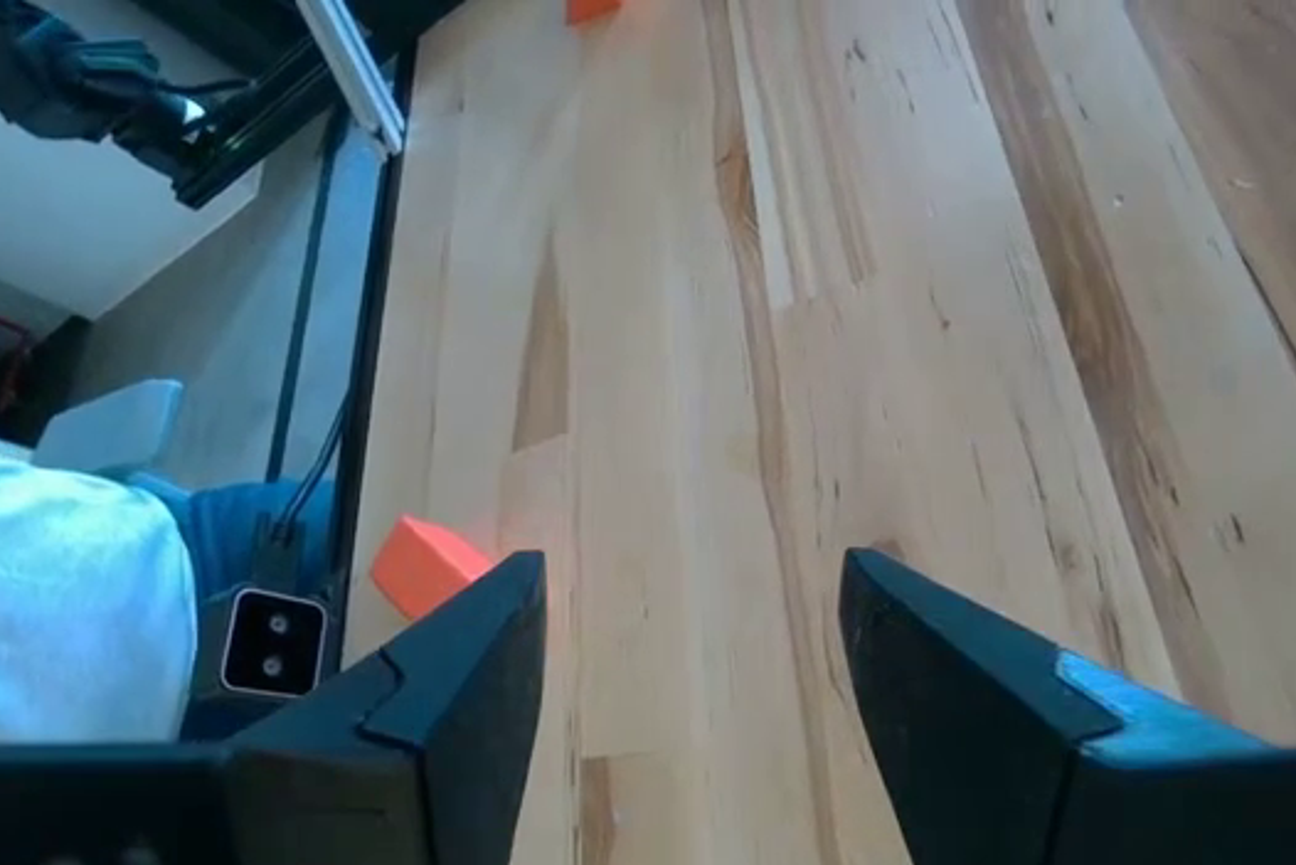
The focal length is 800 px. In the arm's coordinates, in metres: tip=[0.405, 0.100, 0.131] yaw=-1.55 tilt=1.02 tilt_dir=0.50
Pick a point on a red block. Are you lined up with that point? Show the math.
Red block: at (427, 565)
Where the gripper would land if lowered vertically: (980, 722)
Error right in the image ≈ -0.181 m
Error up in the image ≈ 0.070 m
Image right, in the arm's axes = (cos(yaw), sin(yaw)) = (cos(-1.55), sin(-1.55)) = (0.021, -1.000)
Image up, in the arm's axes = (-sin(yaw), cos(yaw)) = (1.000, 0.021)
Move = error right * image right + error up * image up = -0.181 * (0.021, -1.000) + 0.070 * (1.000, 0.021) = (0.066, 0.182) m
New position = tip + move = (0.405, 0.100) + (0.066, 0.182) = (0.471, 0.282) m
Length of the move = sqrt(0.066^2 + 0.182^2) = 0.194 m
Lined up (within 0.02 m)? 0.194 >= 0.02, so no
